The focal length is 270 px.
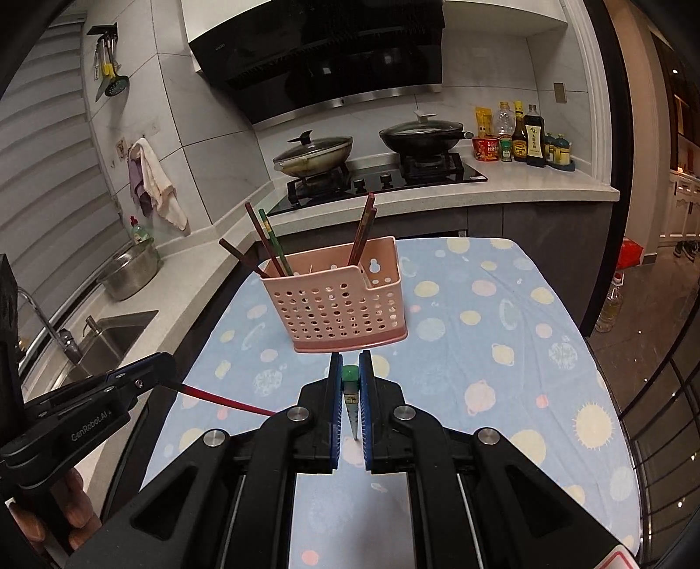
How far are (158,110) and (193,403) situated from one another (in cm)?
90.2

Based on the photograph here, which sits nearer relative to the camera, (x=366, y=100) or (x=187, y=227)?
(x=187, y=227)

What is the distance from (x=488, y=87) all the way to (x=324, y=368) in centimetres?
137.8

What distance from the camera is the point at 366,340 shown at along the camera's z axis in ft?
1.344

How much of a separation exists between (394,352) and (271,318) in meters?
0.256

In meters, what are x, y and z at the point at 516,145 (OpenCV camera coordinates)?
(0.709, -0.639, 0.876)

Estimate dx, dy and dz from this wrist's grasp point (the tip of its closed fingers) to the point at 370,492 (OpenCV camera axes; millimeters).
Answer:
(19, 178, 107)

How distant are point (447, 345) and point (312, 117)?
120.3 cm

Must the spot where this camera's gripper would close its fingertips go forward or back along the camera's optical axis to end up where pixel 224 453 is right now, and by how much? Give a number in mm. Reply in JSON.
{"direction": "back", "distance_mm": 74}

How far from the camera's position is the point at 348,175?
1.079 metres

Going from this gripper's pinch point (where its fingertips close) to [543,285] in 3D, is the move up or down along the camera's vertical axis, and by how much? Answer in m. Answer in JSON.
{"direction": "up", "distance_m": 0.053}

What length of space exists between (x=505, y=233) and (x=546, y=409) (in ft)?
2.151

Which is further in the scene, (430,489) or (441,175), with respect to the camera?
(441,175)

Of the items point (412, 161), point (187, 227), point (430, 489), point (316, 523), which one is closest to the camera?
point (430, 489)

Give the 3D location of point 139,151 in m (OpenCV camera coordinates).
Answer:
(-0.740, -0.498, 0.624)

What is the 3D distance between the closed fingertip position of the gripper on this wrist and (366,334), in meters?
0.275

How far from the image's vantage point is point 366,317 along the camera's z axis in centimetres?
38.3

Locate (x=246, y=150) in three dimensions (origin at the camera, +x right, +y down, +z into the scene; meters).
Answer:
(-0.488, -0.664, 1.057)

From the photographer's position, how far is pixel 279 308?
0.384m

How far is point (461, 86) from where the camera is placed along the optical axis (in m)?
0.906

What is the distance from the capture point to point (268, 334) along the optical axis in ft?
1.580

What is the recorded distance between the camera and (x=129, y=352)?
0.434 m

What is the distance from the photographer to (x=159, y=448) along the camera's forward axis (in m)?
0.305

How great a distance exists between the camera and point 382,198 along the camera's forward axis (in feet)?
2.535

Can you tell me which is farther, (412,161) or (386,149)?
(386,149)

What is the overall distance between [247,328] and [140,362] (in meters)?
0.380

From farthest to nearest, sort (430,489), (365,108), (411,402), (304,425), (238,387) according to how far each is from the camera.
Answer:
1. (365,108)
2. (238,387)
3. (411,402)
4. (304,425)
5. (430,489)
